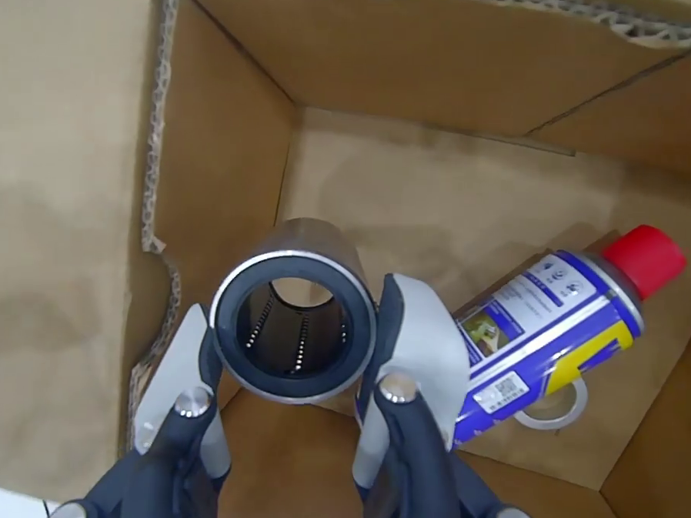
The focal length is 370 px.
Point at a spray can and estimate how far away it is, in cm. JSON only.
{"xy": [548, 335], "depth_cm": 18.4}
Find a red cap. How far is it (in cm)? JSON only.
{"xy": [643, 261], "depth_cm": 17.8}
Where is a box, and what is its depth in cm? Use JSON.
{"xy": [440, 58], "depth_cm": 12.9}
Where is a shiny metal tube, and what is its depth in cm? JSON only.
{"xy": [293, 319], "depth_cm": 15.2}
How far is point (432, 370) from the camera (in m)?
0.088
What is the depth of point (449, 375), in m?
0.089
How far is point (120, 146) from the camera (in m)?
0.120
